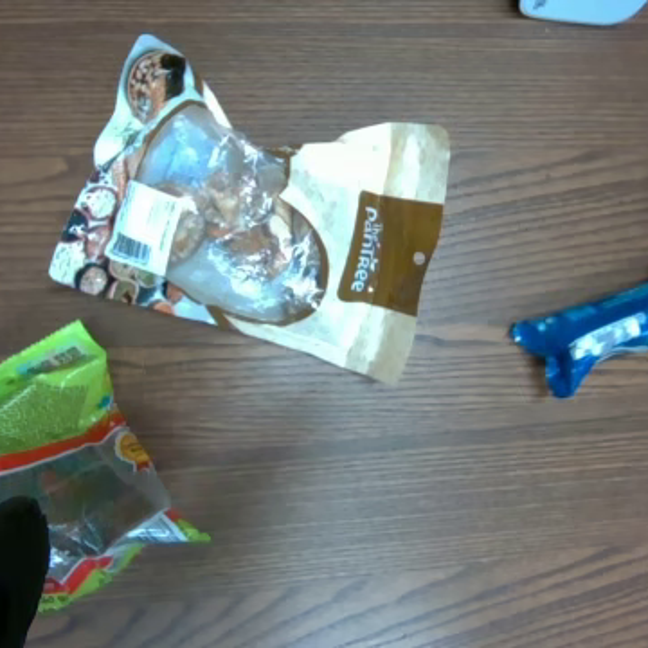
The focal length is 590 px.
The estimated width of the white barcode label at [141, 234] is 3.2 cm.
